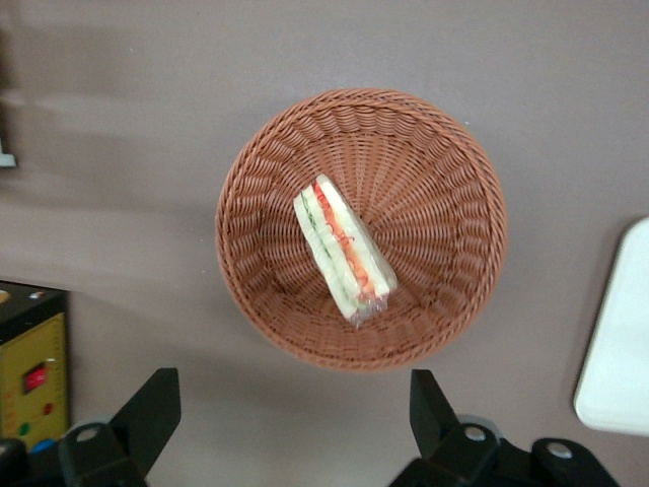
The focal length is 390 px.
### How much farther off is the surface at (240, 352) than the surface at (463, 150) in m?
0.132 meters

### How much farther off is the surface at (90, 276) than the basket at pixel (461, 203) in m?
0.069 meters

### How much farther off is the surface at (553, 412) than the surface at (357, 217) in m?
0.106 meters

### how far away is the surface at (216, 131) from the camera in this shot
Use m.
0.435 meters

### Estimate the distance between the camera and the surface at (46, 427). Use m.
0.481 meters

